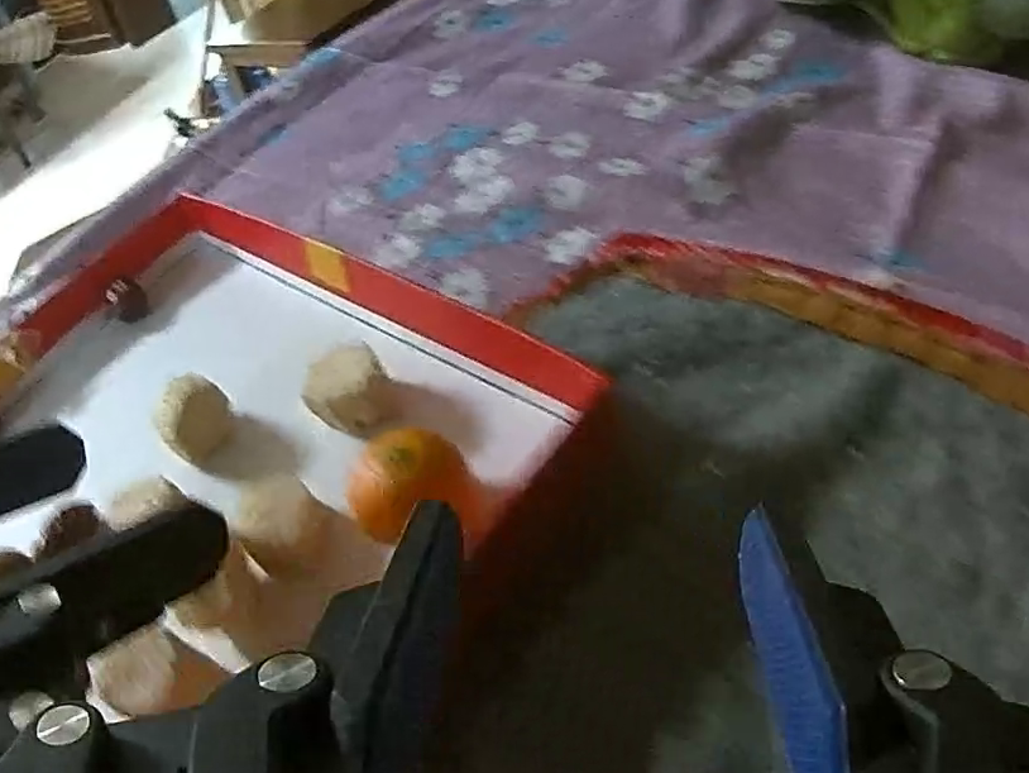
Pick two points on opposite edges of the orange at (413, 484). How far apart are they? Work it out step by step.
Real span ≈ 3.4 cm
Endpoints: (348, 489), (476, 481)
Span in pixels = √((476 - 348)² + (489 - 481)²) = 128 px
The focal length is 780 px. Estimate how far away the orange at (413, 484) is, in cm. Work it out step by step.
Distance from the camera = focal length × real span / span in pixels = 780 × 3.4 / 128 = 20.7 cm
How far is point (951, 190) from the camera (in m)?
0.28
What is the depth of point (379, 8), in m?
1.37
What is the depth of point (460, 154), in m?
0.36
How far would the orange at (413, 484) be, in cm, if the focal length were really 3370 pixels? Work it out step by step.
Distance from the camera = focal length × real span / span in pixels = 3370 × 3.4 / 128 = 89.5 cm
